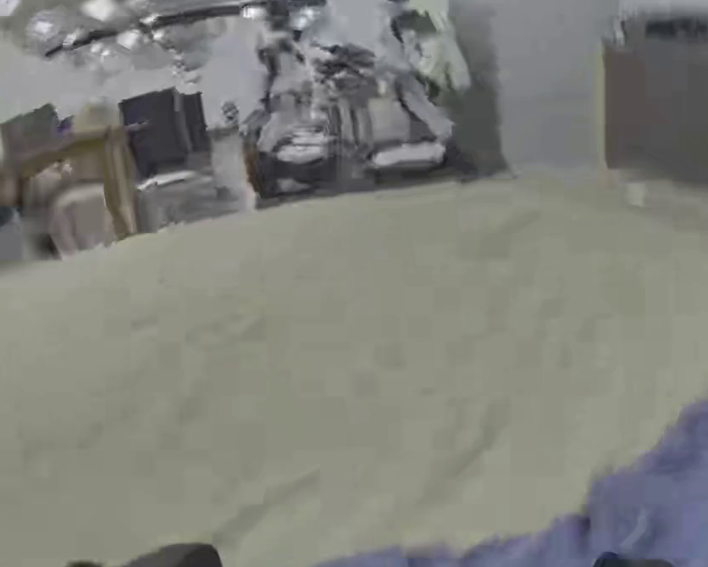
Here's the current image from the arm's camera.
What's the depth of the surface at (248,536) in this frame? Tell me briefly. 0.247 meters from the camera.
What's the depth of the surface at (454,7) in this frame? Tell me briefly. 3.404 meters from the camera.
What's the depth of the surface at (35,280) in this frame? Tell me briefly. 0.823 meters from the camera.
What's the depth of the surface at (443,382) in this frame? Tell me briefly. 0.374 meters from the camera.
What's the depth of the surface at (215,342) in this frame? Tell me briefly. 0.482 meters from the camera.
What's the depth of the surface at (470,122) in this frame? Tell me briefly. 3.563 meters from the camera.
